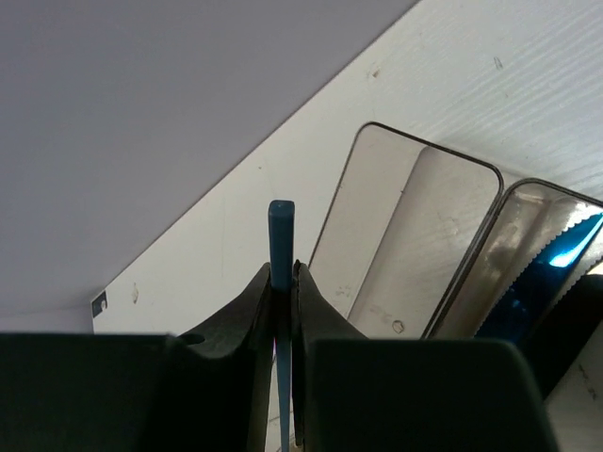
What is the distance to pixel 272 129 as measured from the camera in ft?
1.091

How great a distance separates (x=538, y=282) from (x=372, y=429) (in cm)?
18.5

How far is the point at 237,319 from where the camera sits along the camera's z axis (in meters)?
0.089

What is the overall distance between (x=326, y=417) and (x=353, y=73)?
0.896 feet

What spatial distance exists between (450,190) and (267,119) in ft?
0.562

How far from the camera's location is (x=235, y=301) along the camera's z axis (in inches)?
4.04

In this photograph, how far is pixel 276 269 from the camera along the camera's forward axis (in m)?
0.114

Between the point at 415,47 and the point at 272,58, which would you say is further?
the point at 272,58

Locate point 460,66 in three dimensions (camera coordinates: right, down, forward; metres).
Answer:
(0.091, -0.095, 0.211)

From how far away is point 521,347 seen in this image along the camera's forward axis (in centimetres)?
18.3

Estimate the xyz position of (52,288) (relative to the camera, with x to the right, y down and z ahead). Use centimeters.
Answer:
(-43.6, 10.0, 63.8)

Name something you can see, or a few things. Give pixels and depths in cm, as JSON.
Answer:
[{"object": "blue knife", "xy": [556, 268], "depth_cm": 17.3}, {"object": "outermost bin", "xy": [382, 226], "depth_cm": 24.8}]

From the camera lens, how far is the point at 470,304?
0.202m

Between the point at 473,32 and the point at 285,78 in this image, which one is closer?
the point at 473,32

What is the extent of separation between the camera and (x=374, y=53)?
254 mm

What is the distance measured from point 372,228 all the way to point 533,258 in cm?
10.0

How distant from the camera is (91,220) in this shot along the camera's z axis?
426 millimetres
